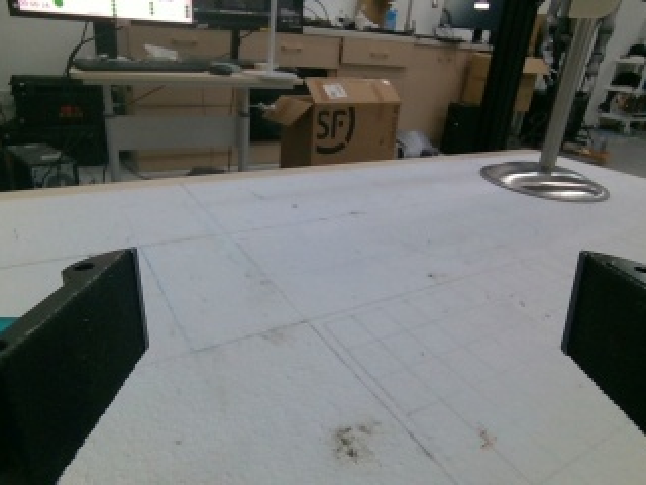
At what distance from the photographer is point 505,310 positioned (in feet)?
0.895

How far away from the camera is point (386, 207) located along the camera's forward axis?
43.1 centimetres

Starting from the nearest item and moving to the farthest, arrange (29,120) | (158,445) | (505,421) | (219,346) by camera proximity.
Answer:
(158,445)
(505,421)
(219,346)
(29,120)

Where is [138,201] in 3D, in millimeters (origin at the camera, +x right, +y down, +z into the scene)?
(-166, -37, 390)

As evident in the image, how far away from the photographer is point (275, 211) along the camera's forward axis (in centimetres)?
39.5

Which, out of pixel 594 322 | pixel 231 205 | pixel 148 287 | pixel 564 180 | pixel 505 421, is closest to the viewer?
pixel 594 322

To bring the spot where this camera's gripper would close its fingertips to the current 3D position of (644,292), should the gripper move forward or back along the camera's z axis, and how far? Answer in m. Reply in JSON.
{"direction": "back", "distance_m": 0.038}

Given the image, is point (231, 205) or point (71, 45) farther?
point (71, 45)

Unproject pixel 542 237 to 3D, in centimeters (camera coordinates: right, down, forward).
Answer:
(19.3, -0.4, 39.0)

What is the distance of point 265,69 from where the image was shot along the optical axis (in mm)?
1741

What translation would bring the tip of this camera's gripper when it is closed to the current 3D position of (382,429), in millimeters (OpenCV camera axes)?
(18, 69, 66)

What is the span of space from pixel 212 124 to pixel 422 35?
1.879m

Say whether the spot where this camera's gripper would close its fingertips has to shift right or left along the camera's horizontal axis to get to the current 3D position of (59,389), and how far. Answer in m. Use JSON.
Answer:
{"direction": "left", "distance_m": 0.045}

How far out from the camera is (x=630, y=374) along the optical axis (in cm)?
7.8

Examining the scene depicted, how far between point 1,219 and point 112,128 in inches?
68.31

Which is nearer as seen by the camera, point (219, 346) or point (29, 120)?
point (219, 346)

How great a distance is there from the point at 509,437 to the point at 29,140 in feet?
9.741

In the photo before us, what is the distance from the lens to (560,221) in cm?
43.6

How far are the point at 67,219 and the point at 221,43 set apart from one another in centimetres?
227.8

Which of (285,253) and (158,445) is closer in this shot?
(158,445)

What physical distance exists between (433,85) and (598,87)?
2.494 metres

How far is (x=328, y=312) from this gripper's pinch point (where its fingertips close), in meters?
0.144

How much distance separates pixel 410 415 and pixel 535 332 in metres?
0.110

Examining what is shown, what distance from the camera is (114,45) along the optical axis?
5.533 ft

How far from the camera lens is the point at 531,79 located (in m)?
3.231

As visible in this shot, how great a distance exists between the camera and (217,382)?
0.195 m

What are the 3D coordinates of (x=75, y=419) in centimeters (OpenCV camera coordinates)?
(-3.8, 2.7, 6.6)
